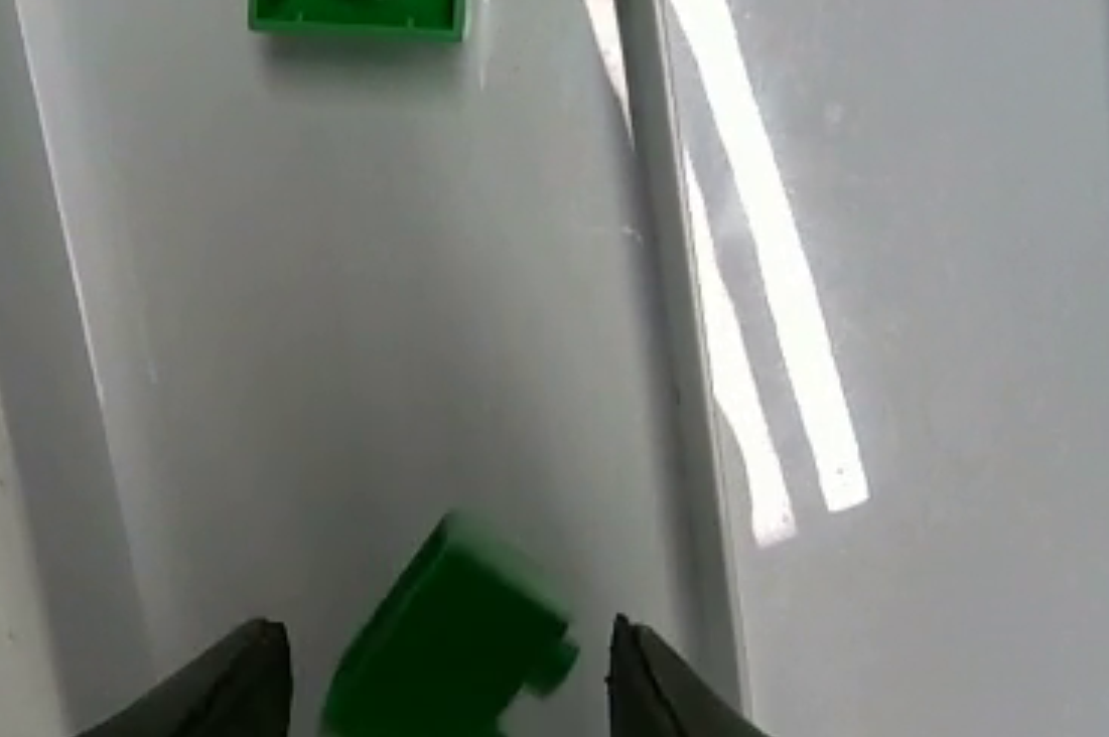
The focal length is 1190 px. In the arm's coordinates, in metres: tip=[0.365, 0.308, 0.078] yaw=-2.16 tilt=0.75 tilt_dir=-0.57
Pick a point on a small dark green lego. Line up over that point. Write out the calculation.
Small dark green lego: at (466, 635)
Spot straight below the gripper: (460, 601)
Error right in the image ≈ 0.001 m
Error up in the image ≈ -0.005 m
Image right, in the arm's axes = (cos(yaw), sin(yaw)) = (cos(-2.16), sin(-2.16)) = (-0.556, -0.831)
Image up, in the arm's axes = (-sin(yaw), cos(yaw)) = (0.831, -0.556)
Move = error right × image right + error up × image up = 0.001 × (-0.556, -0.831) + (-0.005) × (0.831, -0.556) = (-0.005, 0.002) m
New position = tip + move = (0.365, 0.308) + (-0.005, 0.002) = (0.360, 0.310) m
Length of the move = √((-0.005)² + 0.002²) = 0.005 m
Already lined up (within 0.02 m)? 0.005 < 0.02, so yes
